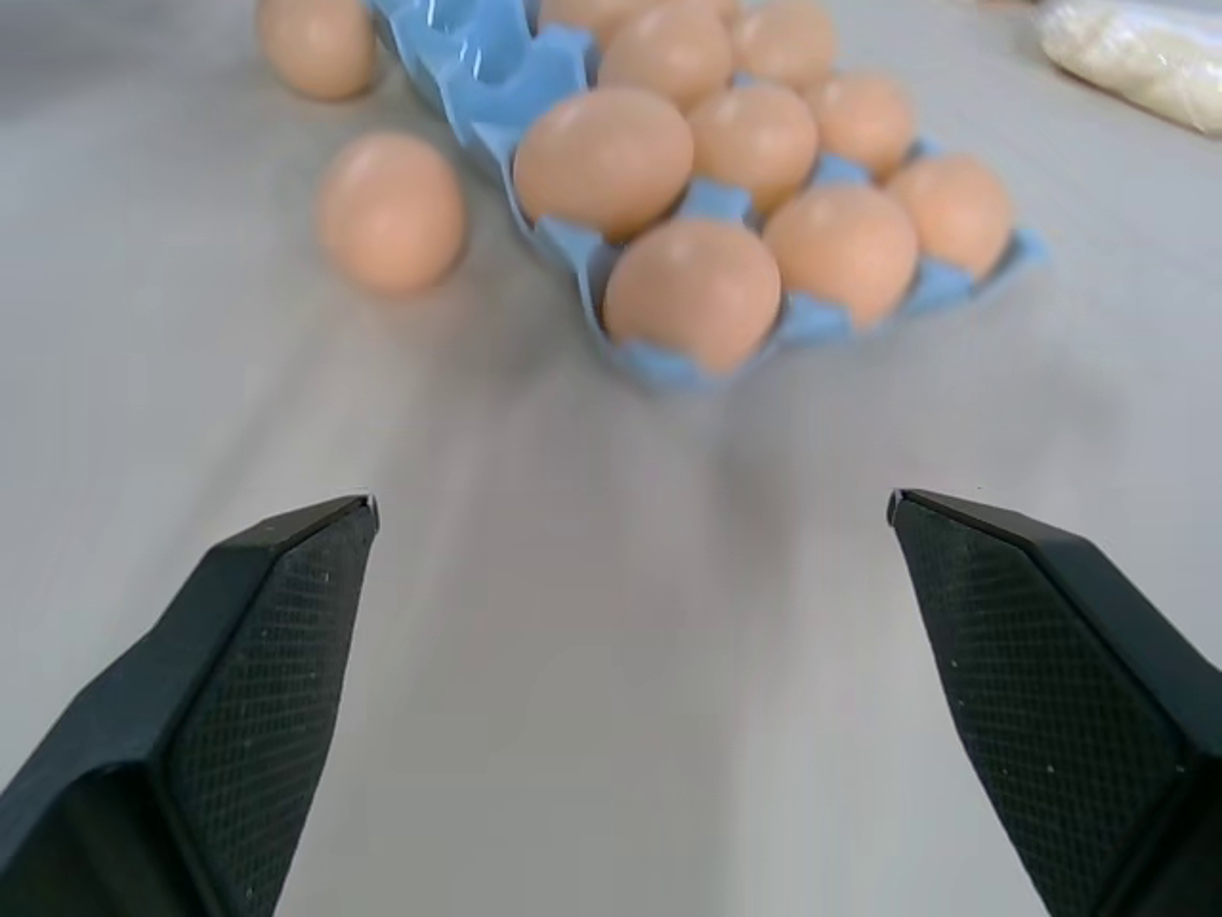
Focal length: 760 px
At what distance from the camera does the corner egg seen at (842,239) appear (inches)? Around 7.7 in
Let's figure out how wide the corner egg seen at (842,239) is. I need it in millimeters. Around 40 mm
